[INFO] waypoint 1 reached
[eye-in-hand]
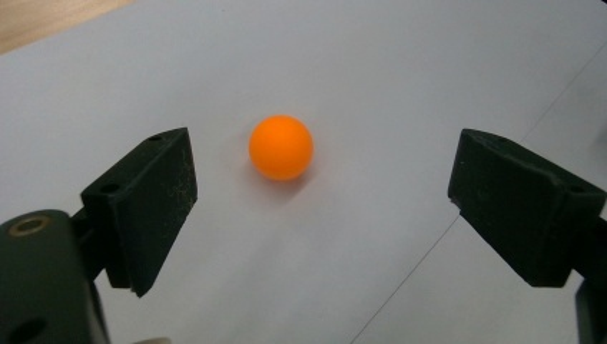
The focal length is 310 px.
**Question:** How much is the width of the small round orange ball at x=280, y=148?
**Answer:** 3.9 cm

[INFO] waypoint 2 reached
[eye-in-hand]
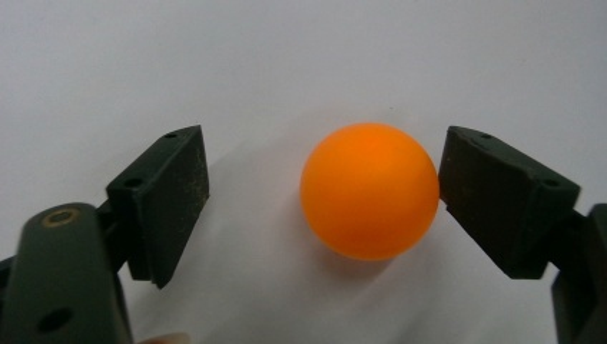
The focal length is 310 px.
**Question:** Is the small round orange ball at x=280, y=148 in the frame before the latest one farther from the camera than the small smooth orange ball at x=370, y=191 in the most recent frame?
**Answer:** yes

